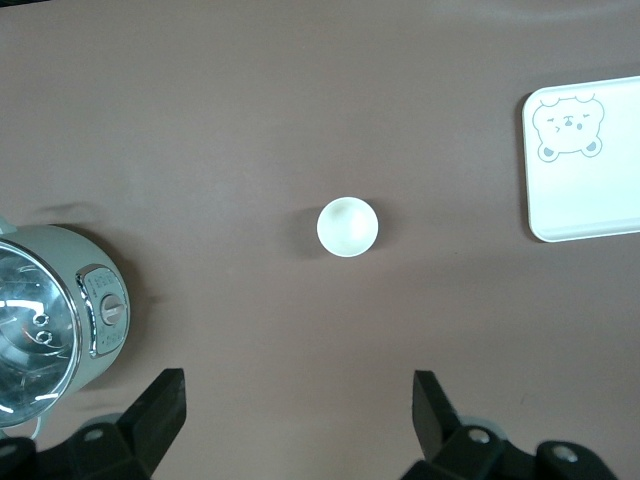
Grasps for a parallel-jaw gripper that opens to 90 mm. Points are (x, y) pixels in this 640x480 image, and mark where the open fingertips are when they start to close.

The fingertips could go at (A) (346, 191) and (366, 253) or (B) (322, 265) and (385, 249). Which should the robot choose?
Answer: A

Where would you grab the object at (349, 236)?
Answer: [[315, 234], [378, 219]]

